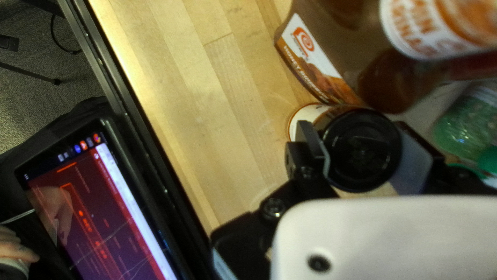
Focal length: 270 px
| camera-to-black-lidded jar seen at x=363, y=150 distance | 5.4 in. |
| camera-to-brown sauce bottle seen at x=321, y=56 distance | 6.1 in. |
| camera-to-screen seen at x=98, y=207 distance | 10.7 in. |
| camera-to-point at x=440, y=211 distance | 3.3 in. |
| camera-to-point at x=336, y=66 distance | 5.6 in. |
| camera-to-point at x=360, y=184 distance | 5.6 in. |
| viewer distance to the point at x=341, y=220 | 3.3 in. |
